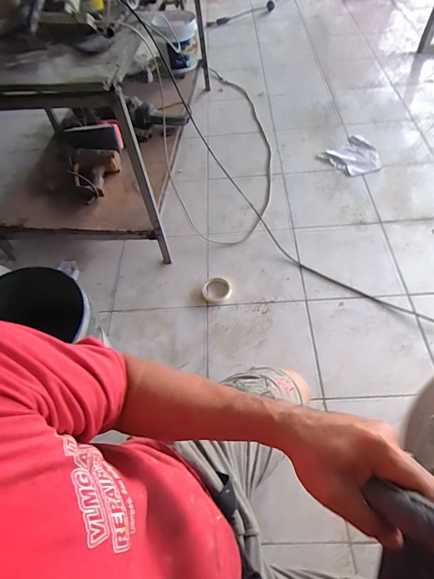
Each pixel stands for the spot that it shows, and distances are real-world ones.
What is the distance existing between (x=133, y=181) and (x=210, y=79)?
1152mm

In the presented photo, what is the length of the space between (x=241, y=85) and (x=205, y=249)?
1.377m

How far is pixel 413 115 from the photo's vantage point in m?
1.789

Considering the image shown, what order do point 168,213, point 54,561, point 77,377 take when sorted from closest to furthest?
1. point 54,561
2. point 77,377
3. point 168,213

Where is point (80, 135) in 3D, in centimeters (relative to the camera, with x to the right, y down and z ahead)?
(-52.6, -59.0, 138.1)

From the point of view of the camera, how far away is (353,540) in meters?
0.774

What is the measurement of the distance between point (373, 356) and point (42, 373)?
3.067ft

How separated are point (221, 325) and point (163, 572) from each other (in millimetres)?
801

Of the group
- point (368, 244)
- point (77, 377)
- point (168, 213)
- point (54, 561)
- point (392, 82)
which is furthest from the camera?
point (392, 82)

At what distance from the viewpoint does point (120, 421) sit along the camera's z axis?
0.424 metres

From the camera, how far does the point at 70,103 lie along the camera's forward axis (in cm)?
84.1

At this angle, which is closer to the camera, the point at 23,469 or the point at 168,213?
the point at 23,469

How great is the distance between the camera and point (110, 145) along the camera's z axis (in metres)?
1.360

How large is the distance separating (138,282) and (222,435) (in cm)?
92.7

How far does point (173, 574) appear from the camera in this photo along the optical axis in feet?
1.078

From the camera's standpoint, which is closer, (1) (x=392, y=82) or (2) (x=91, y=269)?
(2) (x=91, y=269)

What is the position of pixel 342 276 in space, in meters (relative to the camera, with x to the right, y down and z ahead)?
(0.411, -0.042, 1.182)

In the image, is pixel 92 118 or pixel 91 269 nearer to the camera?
pixel 91 269

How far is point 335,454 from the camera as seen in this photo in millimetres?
297

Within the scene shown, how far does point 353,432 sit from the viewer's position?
0.301m

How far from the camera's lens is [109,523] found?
267mm

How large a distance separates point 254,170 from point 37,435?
146.3 centimetres

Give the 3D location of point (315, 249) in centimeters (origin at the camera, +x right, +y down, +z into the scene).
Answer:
(34.7, -14.1, 126.2)
